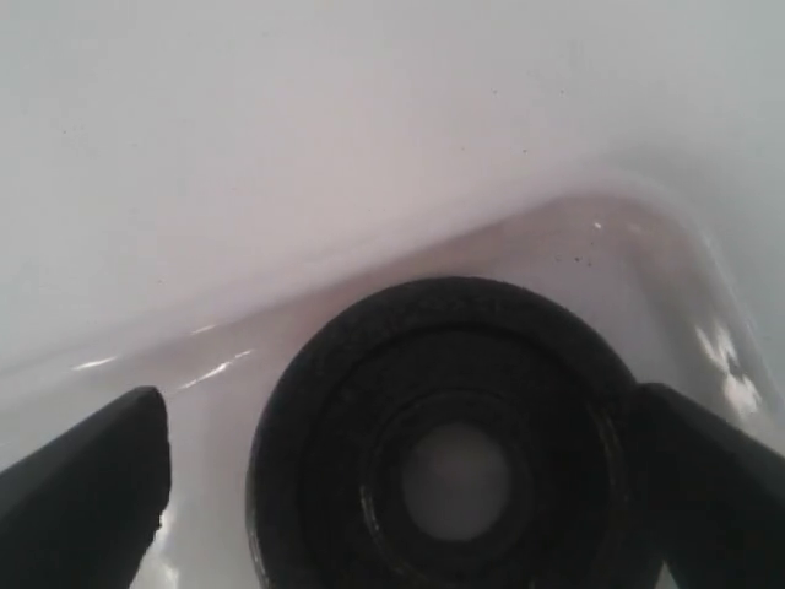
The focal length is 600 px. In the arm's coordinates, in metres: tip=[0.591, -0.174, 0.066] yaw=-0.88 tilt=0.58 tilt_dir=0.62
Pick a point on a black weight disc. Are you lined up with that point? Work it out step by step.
Black weight disc: pixel (429, 355)
Where the gripper would land: (395, 425)
Error right in the image ~ 0.008 m
Error up in the image ~ 0.016 m
Image right, in the arm's axes = (cos(yaw), sin(yaw)) = (cos(-0.88), sin(-0.88)) = (0.637, -0.771)
Image up, in the arm's axes = (-sin(yaw), cos(yaw)) = (0.771, 0.637)
Move = error right * image right + error up * image up = 0.008 * (0.637, -0.771) + 0.016 * (0.771, 0.637) = (0.017, 0.004) m
Target = tip + move = (0.591, -0.174) + (0.017, 0.004) = (0.608, -0.170) m
Length of the move = sqrt(0.017**2 + 0.004**2) = 0.017 m
Lined up (within 0.02 m)? 0.017 < 0.02, so yes
